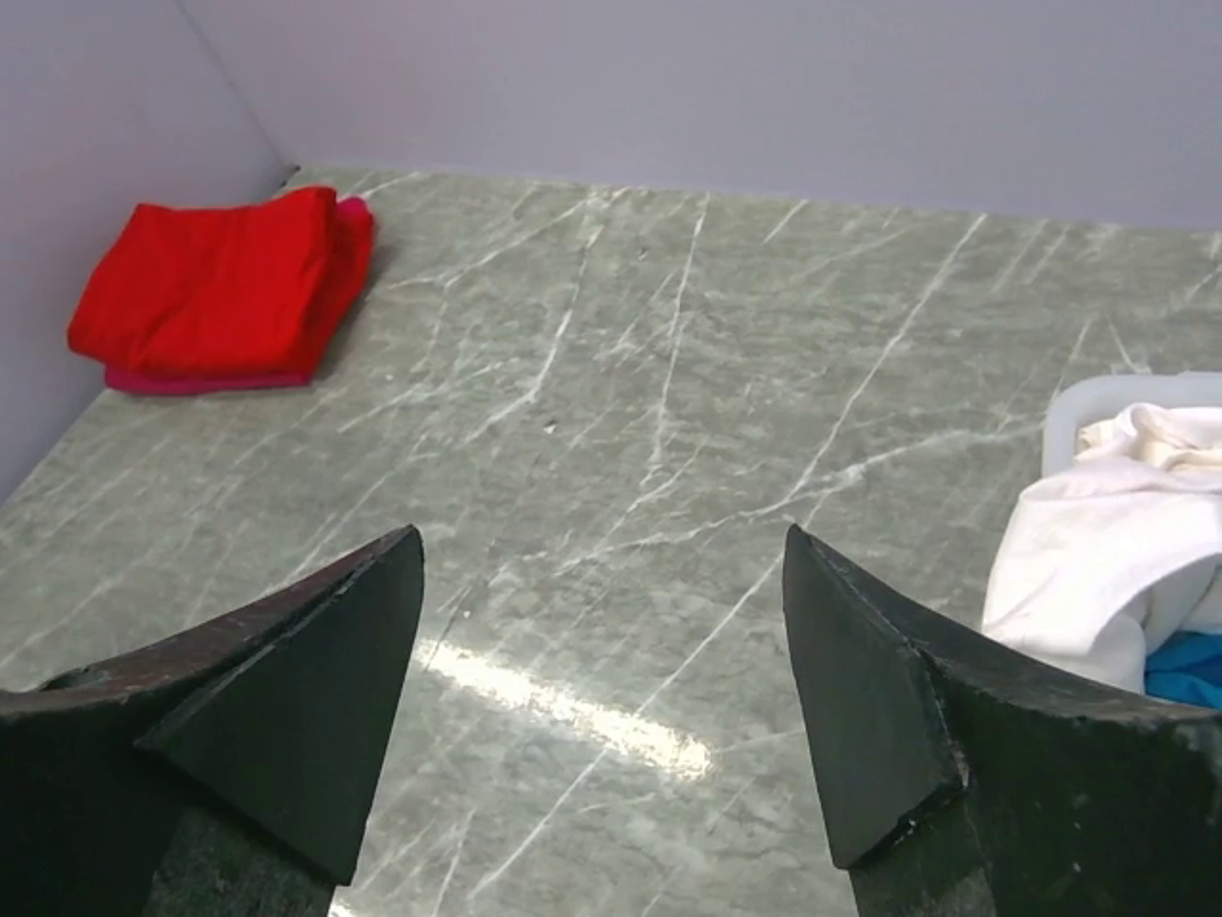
Estimate the camera's range to the cloth at (239, 291). Use cm. Answer: ~70.2 centimeters.
Is the breadth of the cloth at (239, 291) smaller than 20 centimeters? (Y/N) Answer: N.
